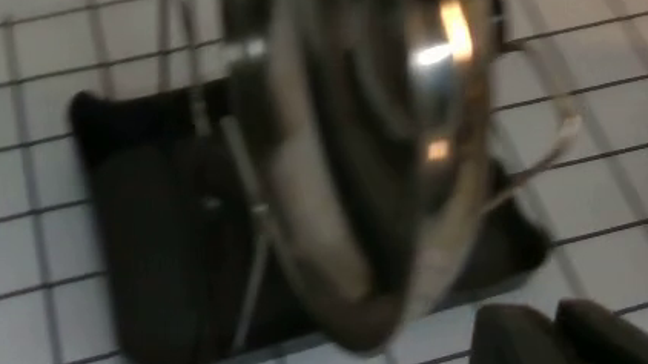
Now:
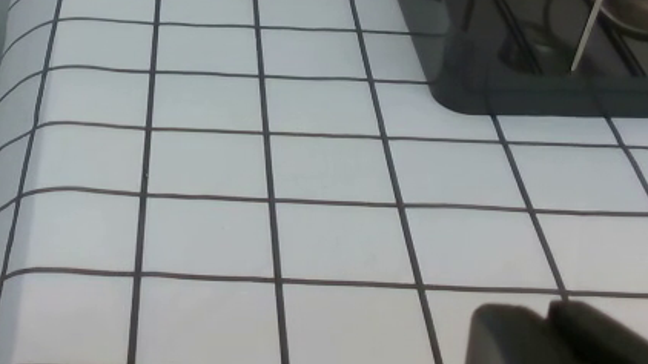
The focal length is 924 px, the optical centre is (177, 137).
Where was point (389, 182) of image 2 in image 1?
out of view
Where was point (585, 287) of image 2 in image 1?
out of view
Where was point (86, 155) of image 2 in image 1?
out of view
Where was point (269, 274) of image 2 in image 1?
out of view
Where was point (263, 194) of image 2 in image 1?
out of view
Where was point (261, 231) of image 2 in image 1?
out of view
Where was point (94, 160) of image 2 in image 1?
out of view
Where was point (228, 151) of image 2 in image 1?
out of view
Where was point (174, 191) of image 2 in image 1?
out of view
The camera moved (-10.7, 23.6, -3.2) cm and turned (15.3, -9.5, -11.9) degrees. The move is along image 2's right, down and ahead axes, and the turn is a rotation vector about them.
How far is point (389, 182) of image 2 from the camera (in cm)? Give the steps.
Same point in image 1: out of view, so can't triangulate
Depth: about 37.1 cm
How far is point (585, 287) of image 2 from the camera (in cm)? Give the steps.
Same point in image 1: out of view, so can't triangulate
Depth: about 33.0 cm
